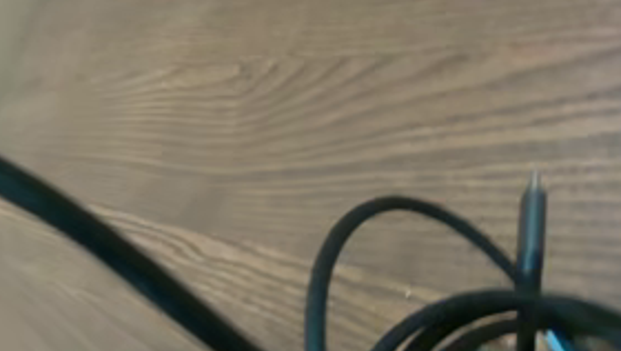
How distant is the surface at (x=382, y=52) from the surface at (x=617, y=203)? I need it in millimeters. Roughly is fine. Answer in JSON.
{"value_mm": 166}
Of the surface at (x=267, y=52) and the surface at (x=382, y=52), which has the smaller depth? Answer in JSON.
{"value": "surface at (x=382, y=52)"}
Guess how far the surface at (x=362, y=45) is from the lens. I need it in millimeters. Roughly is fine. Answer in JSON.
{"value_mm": 426}
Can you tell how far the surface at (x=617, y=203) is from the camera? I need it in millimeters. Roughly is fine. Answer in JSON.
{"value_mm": 287}
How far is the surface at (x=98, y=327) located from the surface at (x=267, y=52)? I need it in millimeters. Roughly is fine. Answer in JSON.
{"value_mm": 227}
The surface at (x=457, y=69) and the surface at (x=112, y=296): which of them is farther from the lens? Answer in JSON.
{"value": "surface at (x=112, y=296)"}
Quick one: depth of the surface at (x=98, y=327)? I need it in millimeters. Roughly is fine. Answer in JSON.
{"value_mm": 498}
